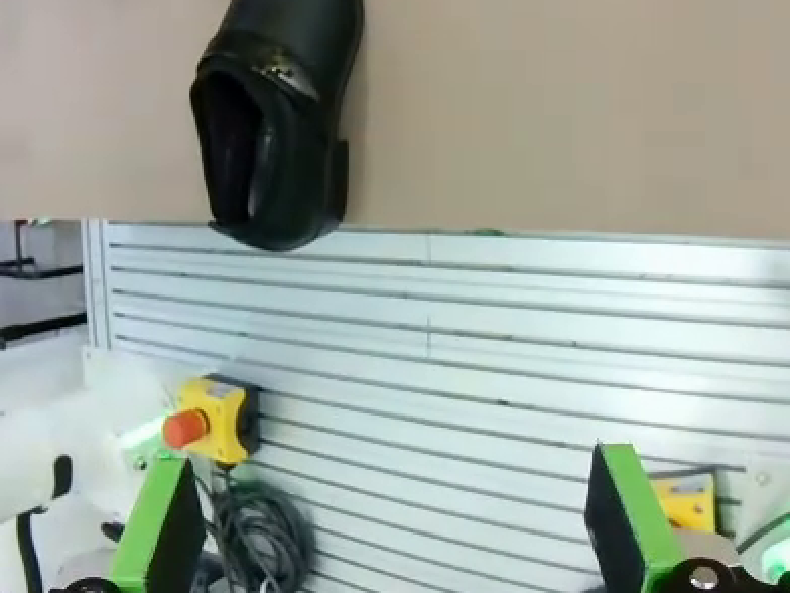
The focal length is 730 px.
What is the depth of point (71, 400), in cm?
78.7
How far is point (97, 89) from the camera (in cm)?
66.7
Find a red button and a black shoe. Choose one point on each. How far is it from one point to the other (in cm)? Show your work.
Red button: at (184, 426), depth ≈ 73.3 cm
Black shoe: at (273, 71), depth ≈ 45.2 cm
Difference across the image ≈ 32.5 cm
Depth difference = 73.3 − 45.2 = 28.1 cm
Straight-line distance = √(difference across the image² + depth difference²) = √(32.5² + 28.1²) = 43.0 cm
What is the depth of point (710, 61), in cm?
38.3
